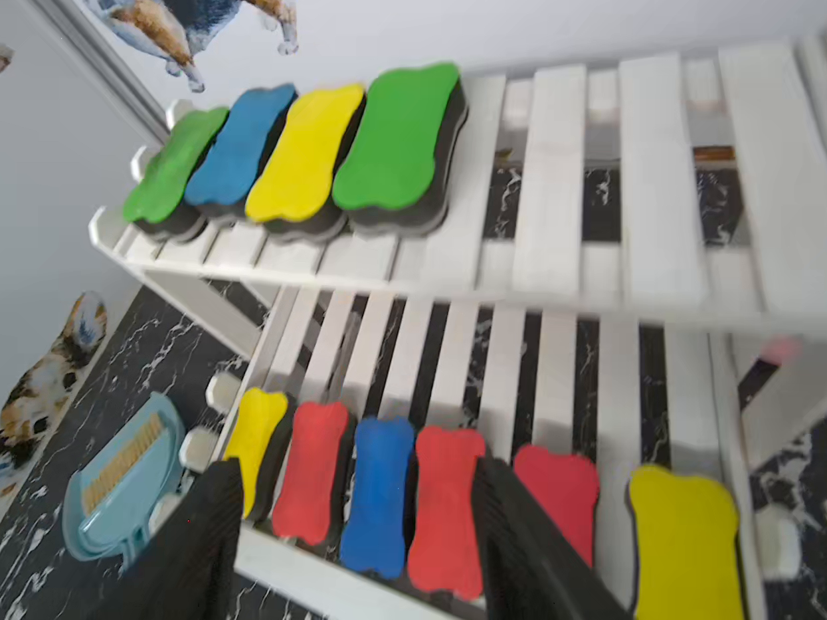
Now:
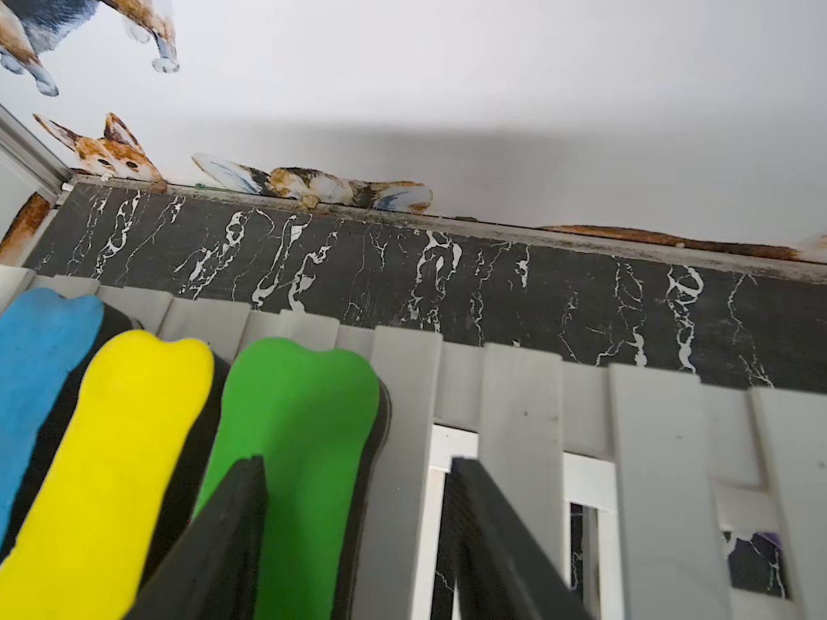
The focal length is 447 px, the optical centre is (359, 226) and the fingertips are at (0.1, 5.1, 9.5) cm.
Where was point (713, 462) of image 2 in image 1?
[686, 92]
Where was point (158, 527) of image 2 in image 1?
[338, 152]
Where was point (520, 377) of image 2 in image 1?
[557, 82]
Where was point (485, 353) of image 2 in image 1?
[535, 79]
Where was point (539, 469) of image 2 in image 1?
[569, 118]
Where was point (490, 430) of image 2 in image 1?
[538, 110]
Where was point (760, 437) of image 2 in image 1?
[720, 75]
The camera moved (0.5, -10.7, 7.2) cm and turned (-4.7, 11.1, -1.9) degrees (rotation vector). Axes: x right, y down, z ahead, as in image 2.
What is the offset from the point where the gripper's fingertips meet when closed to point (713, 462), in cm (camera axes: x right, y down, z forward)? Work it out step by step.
In image 1: (686, 92)
Lens distortion: small
Corrected for the turn = (686, 92) rotated by (4.7, -11.1, 1.9) degrees = (579, 77)
Shift in y = 77 - 462 = -385 px
Pixels from centre = 77 - 226 = -149 px
Depth = (focal length · move down - pixels from centre · move ahead) / shift = (447 · (-10.7) - (-149) · 7.2) / (-385) = (-4782.9 - (-1072.8)) / (-385) = -3710.1 / (-385) = 9.6 cm
Right of the camera ≈ 7.7 cm
Down from the camera ≈ 4.7 cm
From the fingertips = (right, down, depth) - fingertips = (7.7, 4.7, 9.6) - (0.1, 5.1, 9.5) = (7.6, -0.4, 0.1) cm
Between the fingers? no
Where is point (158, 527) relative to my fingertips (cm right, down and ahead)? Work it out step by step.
In image 1: (338, 152)
Lens distortion: small
Corrected for the turn = (338, 152) rotated by (4.7, -11.1, 1.9) degrees = (251, 109)
Shift in y = 109 - 527 = -418 px
Pixels from centre = 109 - 226 = -117 px
Depth = (focal length · move down - pixels from centre · move ahead) / shift = (447 · (-10.7) - (-117) · 7.2) / (-418) = (-4782.9 - (-842.4)) / (-418) = -3940.5 / (-418) = 9.4 cm
Right of the camera ≈ -4.2 cm
Down from the camera ≈ 5.9 cm
From the fingertips = (right, down, depth) - fingertips = (-4.2, 5.9, 9.4) - (0.1, 5.1, 9.5) = (-4.3, 0.8, -0.1) cm
Between the fingers? maybe
